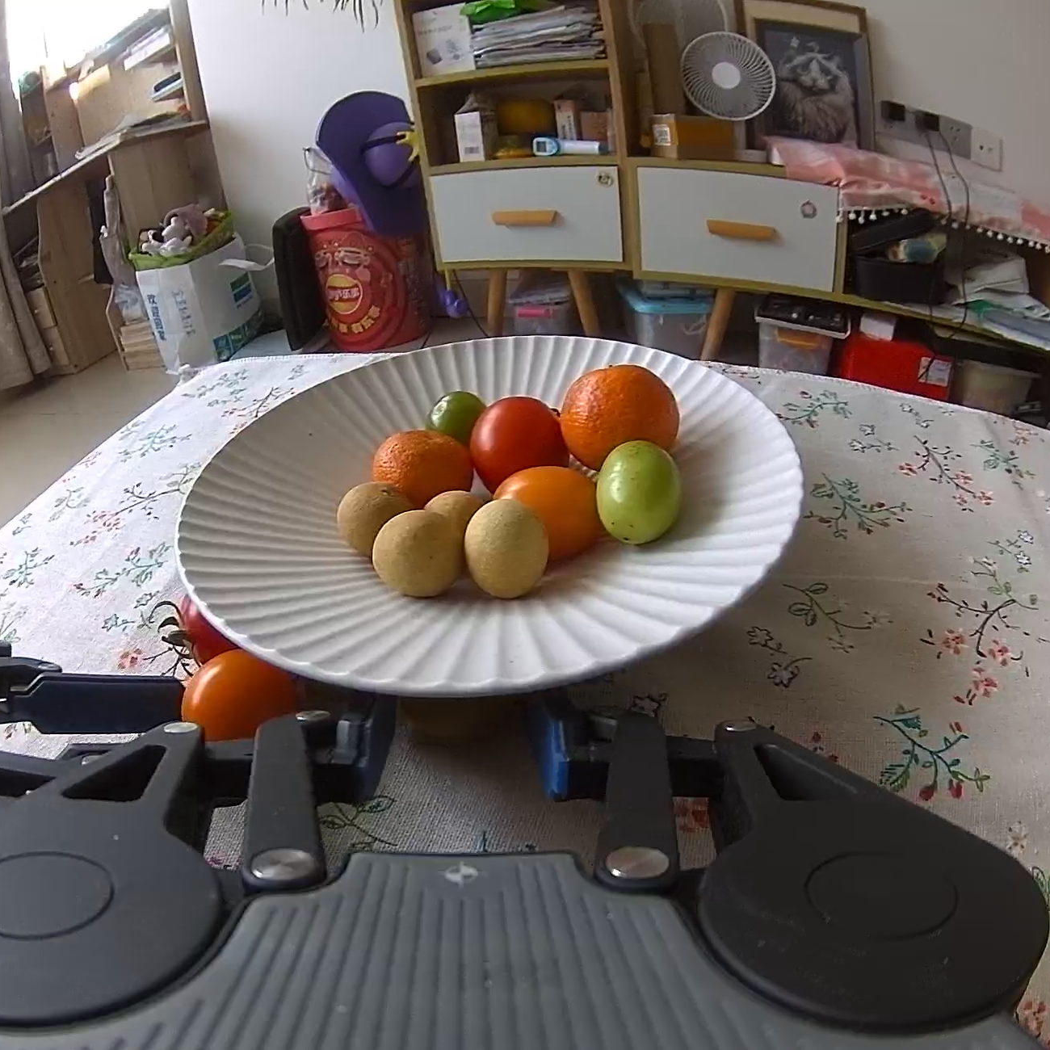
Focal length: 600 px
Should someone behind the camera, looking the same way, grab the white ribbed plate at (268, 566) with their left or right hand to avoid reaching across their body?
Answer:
left
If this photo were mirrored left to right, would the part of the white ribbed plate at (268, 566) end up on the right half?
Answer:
yes
